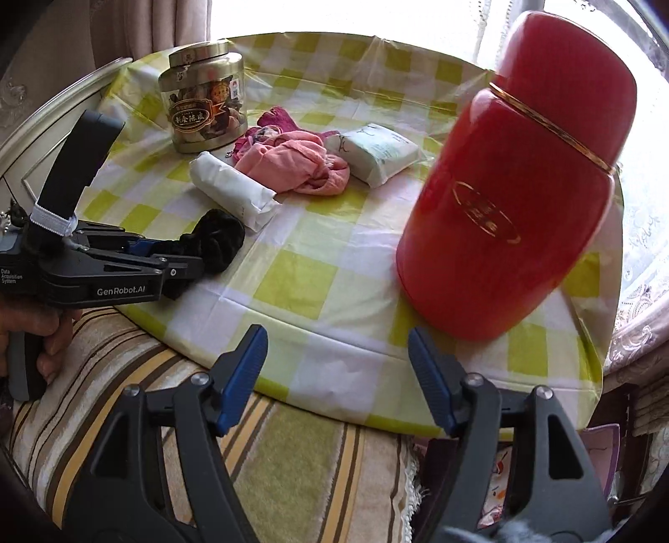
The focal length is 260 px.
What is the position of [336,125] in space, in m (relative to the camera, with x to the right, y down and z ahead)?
(-0.003, -0.231, 0.404)

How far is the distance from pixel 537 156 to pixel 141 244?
272mm

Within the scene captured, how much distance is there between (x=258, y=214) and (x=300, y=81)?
414 millimetres

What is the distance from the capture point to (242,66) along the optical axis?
0.29 m

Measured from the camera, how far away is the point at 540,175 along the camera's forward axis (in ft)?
0.29

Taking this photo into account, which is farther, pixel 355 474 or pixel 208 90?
pixel 208 90

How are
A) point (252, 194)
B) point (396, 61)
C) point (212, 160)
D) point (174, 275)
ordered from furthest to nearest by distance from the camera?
point (396, 61)
point (212, 160)
point (252, 194)
point (174, 275)

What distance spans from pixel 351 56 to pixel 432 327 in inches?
21.45

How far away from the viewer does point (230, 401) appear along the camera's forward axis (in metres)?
0.07

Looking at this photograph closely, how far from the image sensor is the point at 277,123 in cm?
34.6

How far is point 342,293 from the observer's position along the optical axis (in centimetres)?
20.7

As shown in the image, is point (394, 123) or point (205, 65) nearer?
point (205, 65)

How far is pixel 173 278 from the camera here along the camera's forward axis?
0.16 meters

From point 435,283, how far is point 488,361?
0.09m

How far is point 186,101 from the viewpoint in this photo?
0.845 feet

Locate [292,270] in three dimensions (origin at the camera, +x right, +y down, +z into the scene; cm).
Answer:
(-4.0, 0.9, 21.7)

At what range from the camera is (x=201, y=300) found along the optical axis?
19.0 centimetres
